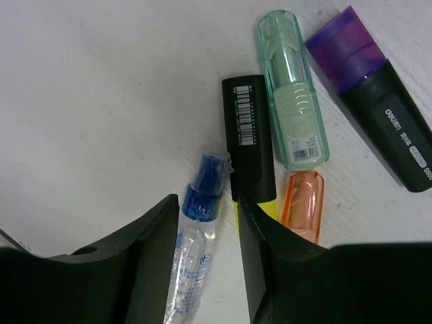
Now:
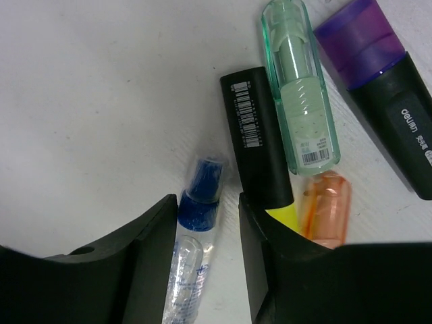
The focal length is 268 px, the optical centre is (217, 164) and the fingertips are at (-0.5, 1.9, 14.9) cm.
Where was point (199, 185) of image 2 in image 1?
[203, 178]
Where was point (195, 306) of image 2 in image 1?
[197, 295]
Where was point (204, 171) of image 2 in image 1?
[207, 166]
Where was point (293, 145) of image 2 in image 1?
[285, 143]
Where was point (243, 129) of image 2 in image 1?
[240, 128]
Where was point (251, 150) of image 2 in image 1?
[245, 147]
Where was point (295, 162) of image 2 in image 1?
[286, 158]
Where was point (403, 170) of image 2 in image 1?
[391, 165]
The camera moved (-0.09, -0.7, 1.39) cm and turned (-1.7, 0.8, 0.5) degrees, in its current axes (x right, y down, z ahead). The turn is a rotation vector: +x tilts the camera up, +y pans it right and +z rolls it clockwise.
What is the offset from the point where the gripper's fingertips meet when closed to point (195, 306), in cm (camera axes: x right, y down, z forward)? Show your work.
In image 1: (197, 295)
Lens distortion: small
With the camera's turn undone = (197, 295) rotated by (1.7, -0.8, -0.5) degrees = (195, 286)
Parallax in y = 286 − 306 = -20 px
Pixels from centre = 286 − 164 = 122 px
Depth = (focal length × move down − pixels from centre × move ahead) ÷ parallax = (268 × (-0.7) − 122 × 1.39) ÷ (-20) = (-187.6 − 169.58) ÷ (-20) = -357.18 ÷ (-20) = 17.9 cm
Right of the camera = (x − centre x) × depth ÷ focal length = (195 − 217) × 17.9 ÷ 268 = -1.5 cm
Down from the camera = (y − centre y) × depth ÷ focal length = (306 − 164) × 17.9 ÷ 268 = 9.5 cm
From the fingertips = (right, down, depth) − fingertips = (-1.5, 9.5, 17.9) − (-0.5, 1.9, 14.9) = (-1.0, 7.6, 3.0) cm
Between the fingers? no
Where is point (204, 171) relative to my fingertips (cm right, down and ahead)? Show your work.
In image 1: (207, 166)
Lens distortion: small
With the camera's turn undone = (207, 166) rotated by (1.7, -0.8, -0.5) degrees = (203, 158)
Parallax in y = 158 − 171 = -13 px
Pixels from centre = 158 − 164 = -6 px
Depth = (focal length × move down − pixels from centre × move ahead) ÷ parallax = (268 × (-0.7) − (-6) × 1.39) ÷ (-13) = (-187.6 − (-8.34)) ÷ (-13) = -179.26 ÷ (-13) = 13.8 cm
Right of the camera = (x − centre x) × depth ÷ focal length = (204 − 217) × 13.8 ÷ 268 = -0.7 cm
Down from the camera = (y − centre y) × depth ÷ focal length = (171 − 164) × 13.8 ÷ 268 = 0.4 cm
From the fingertips = (right, down, depth) − fingertips = (-0.7, 0.4, 13.8) − (-0.5, 1.9, 14.9) = (-0.2, -1.5, -1.1) cm
Between the fingers? no
